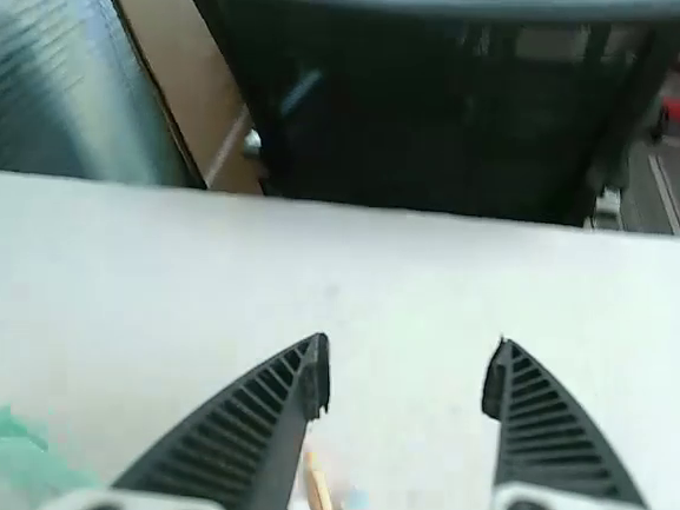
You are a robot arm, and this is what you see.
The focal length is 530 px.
the point at (44, 95) range from camera (cm):
98.0
closest between the point at (356, 326) and the point at (21, 192):
point at (356, 326)
the point at (632, 408) camera depth (cm):
33.1
distance camera to the point at (607, 234) (cm):
43.8
Distance (the point at (356, 326), the point at (607, 234)) (cm):
22.8
the point at (651, 154) or the point at (136, 496) nearer camera:
point at (136, 496)
